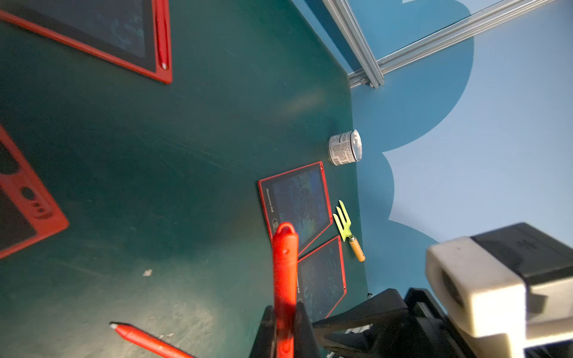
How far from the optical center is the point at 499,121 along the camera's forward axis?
49.8 centimetres

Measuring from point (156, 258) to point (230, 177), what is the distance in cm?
11.5

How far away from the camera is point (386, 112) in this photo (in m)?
0.628

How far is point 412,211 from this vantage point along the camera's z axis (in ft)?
1.990

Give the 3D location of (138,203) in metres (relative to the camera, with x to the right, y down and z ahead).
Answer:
(-0.127, 0.007, 0.176)

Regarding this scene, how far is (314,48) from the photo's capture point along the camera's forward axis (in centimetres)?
47.6

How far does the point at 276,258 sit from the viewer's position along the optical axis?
0.078m

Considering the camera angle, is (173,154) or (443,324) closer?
(443,324)

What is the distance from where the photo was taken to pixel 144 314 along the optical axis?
174 millimetres

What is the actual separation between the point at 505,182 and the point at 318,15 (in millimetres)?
586

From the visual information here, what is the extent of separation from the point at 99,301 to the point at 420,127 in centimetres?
73.8

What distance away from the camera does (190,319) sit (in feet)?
0.671

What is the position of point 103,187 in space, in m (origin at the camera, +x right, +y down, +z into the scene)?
(-0.142, -0.006, 0.159)

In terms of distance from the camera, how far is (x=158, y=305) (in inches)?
7.21

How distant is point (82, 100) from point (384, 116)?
2.270 ft

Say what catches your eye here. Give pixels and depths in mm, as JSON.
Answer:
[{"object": "red stylus", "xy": [284, 272], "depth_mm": 79}]

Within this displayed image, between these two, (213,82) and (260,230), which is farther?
(260,230)
